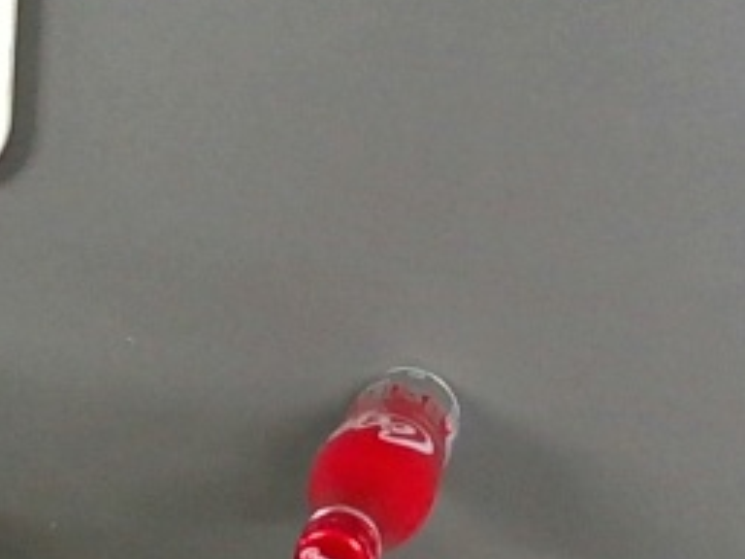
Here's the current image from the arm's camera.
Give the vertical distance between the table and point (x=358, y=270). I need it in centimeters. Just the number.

0.0

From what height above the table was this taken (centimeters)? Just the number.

54.8

